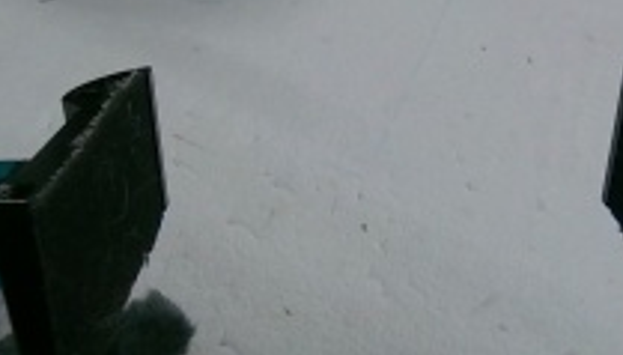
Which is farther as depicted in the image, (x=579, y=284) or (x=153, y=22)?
(x=153, y=22)

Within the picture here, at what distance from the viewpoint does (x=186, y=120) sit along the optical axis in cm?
22.5

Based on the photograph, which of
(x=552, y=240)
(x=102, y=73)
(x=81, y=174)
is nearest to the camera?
(x=81, y=174)

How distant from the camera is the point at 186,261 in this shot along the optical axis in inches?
7.59

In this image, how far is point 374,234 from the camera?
0.20m

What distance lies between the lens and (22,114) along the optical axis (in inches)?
8.74

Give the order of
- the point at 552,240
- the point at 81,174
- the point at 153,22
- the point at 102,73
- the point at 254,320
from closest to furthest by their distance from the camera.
the point at 81,174, the point at 254,320, the point at 552,240, the point at 102,73, the point at 153,22

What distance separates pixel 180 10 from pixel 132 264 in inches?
7.12

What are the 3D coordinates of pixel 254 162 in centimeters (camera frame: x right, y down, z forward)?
(-1.9, -0.5, 21.7)

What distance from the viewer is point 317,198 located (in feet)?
0.69

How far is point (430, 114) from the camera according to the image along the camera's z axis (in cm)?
23.5

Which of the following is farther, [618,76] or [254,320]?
[618,76]

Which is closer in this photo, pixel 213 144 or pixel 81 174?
pixel 81 174

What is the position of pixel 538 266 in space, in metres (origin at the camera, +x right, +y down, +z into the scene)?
(0.070, 0.028, 0.200)

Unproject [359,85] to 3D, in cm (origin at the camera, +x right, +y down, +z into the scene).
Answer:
(1.8, -3.5, 24.2)

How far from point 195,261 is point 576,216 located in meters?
0.12

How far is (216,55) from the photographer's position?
24.6 cm

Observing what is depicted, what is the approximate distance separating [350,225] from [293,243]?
19 millimetres

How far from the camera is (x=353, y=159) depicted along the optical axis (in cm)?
22.0

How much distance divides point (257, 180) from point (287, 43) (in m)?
0.07

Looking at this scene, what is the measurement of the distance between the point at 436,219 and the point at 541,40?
0.11m

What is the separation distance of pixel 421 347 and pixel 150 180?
0.10 m

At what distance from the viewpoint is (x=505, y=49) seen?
260mm
